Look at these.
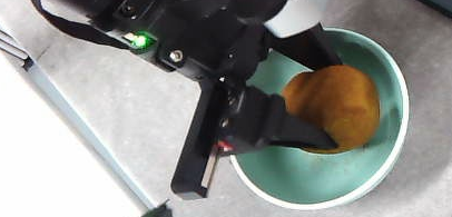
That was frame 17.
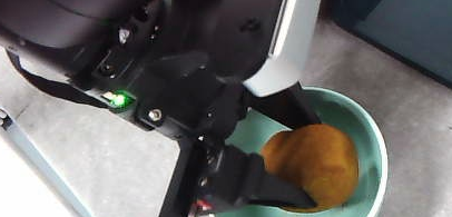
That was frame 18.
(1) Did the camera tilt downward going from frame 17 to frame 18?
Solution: no
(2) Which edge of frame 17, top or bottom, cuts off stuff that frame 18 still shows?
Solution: top
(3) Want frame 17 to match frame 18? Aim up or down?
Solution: up
